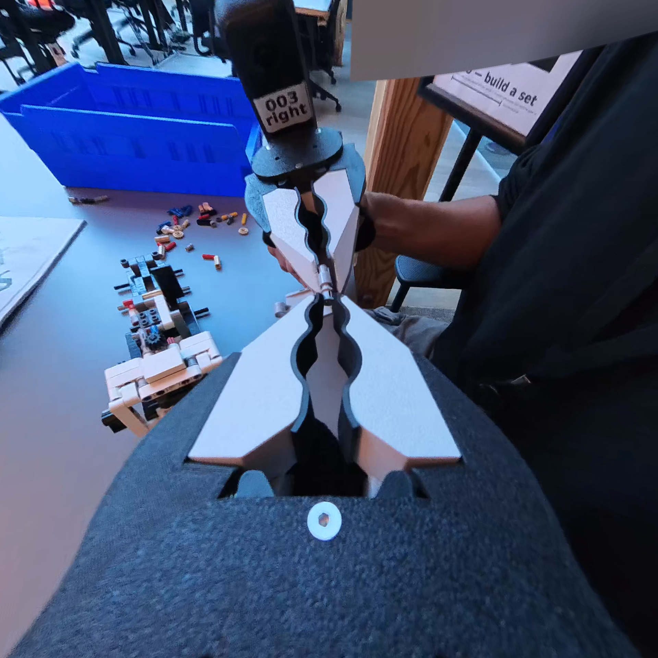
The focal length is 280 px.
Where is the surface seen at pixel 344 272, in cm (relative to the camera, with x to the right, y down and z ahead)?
(0.9, -3.3, 16.3)

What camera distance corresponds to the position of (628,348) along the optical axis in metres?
0.160

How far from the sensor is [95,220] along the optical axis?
37.4cm

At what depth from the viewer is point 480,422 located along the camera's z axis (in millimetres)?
73

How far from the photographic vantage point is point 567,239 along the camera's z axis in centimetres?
20.2

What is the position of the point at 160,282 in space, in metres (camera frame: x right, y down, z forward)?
(-0.148, -0.041, 0.244)

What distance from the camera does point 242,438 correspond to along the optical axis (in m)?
0.068

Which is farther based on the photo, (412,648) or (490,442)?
(490,442)

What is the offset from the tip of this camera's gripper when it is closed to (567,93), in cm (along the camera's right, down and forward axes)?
(31.1, -29.2, 20.7)

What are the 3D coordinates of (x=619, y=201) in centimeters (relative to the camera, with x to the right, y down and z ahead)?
(18.1, -7.9, 17.2)

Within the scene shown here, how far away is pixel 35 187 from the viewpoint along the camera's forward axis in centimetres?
40.5

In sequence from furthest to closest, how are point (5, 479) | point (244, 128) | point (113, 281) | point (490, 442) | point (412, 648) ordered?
point (244, 128)
point (113, 281)
point (5, 479)
point (490, 442)
point (412, 648)

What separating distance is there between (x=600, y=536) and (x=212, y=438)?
0.776 ft

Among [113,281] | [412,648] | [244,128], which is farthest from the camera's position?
[244,128]

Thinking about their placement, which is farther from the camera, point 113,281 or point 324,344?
point 113,281

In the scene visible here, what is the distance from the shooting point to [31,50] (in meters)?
2.113

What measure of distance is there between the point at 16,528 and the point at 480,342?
38.9 cm

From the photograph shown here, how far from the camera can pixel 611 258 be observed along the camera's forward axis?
0.569 ft

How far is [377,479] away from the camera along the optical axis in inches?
2.95

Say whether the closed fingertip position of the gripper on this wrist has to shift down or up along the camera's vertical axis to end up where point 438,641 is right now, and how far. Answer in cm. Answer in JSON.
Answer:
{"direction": "down", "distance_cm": 5.7}

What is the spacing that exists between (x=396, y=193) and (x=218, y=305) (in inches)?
27.19

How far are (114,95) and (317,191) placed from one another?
0.549 m

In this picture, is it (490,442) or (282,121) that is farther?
(282,121)

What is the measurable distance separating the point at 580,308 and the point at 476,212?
221 millimetres

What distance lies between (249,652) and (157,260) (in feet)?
1.182

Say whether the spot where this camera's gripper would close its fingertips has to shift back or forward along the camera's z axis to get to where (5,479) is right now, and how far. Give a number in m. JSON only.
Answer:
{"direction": "forward", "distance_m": 0.043}

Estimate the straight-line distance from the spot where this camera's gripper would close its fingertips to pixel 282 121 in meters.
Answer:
0.164
